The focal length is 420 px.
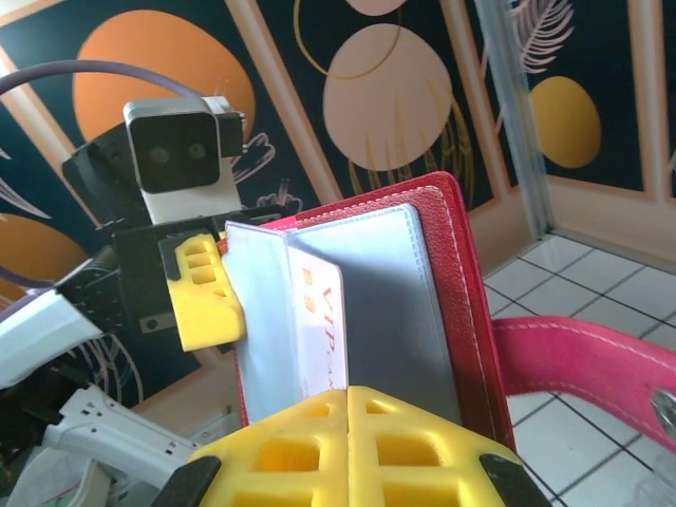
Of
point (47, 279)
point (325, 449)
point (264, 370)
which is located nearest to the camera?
point (325, 449)

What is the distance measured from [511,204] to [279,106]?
21.61 inches

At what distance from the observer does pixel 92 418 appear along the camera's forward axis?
47.2 cm

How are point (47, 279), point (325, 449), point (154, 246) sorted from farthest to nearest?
point (47, 279) > point (154, 246) > point (325, 449)

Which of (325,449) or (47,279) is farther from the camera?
(47,279)

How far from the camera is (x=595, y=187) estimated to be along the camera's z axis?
782 mm

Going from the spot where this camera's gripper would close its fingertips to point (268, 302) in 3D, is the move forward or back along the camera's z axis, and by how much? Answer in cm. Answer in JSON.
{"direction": "forward", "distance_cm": 4.9}

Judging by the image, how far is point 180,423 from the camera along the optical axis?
83.0 centimetres

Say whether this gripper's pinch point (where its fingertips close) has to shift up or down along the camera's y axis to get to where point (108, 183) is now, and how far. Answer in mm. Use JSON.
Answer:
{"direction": "up", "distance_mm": 83}

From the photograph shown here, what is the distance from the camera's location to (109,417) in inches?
18.98

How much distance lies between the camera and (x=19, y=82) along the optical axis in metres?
0.237

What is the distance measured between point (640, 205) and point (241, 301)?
0.787 meters

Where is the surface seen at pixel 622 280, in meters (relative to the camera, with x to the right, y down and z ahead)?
(0.484, 0.038, 0.703)

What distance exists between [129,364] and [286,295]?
29.71 inches

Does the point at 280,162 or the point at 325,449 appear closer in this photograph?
the point at 325,449

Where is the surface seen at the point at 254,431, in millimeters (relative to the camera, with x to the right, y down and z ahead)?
(-14, 30, 71)

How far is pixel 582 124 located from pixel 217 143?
0.739m

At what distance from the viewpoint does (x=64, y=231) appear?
0.657 m

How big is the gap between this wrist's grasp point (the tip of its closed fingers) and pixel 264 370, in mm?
74

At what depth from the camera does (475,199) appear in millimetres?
889

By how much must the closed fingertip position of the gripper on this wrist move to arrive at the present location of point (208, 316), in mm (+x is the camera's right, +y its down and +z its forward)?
(-56, -10, 81)

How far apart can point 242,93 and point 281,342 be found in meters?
0.632

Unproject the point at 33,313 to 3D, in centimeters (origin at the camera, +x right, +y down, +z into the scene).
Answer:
(-26.0, 4.7, 35.2)

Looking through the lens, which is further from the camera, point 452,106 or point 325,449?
point 452,106

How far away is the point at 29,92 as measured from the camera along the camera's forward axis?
1.924 feet

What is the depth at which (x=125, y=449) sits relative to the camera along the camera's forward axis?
470 mm

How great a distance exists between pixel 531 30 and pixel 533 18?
0.067 ft
